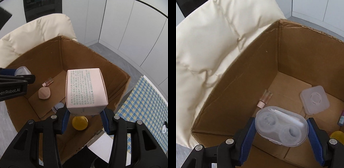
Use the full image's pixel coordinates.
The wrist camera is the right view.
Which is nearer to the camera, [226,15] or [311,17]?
[226,15]

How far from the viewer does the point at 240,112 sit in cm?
26.4

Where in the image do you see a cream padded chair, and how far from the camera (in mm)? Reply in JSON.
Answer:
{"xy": [200, 42], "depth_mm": 229}

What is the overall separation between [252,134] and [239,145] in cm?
2.9

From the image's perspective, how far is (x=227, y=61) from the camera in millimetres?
310

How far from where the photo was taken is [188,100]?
0.211 m

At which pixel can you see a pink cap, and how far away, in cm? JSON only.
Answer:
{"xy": [260, 105], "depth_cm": 33.6}

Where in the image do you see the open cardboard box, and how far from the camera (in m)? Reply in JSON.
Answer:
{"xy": [245, 78], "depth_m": 0.225}

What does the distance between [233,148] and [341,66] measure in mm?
270

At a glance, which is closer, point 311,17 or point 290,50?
point 290,50

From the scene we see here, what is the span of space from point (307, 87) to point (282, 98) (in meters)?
0.092

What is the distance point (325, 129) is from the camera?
0.278 meters

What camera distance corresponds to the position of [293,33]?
228 millimetres

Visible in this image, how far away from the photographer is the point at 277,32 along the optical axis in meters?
0.244

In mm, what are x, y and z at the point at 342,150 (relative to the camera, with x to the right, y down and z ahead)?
(54, 45, 49)

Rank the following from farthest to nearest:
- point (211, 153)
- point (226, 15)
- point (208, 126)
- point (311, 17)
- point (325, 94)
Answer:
1. point (311, 17)
2. point (325, 94)
3. point (226, 15)
4. point (208, 126)
5. point (211, 153)

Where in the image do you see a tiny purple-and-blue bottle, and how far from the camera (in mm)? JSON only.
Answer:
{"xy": [342, 118], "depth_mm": 268}

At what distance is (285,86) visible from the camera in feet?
1.212

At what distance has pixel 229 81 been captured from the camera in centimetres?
18.4

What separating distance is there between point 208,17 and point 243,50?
16.4 centimetres

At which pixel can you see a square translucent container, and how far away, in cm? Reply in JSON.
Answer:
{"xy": [315, 100], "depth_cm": 30.2}

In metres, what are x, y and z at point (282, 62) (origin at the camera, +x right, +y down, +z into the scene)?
(0.069, -0.069, 0.337)
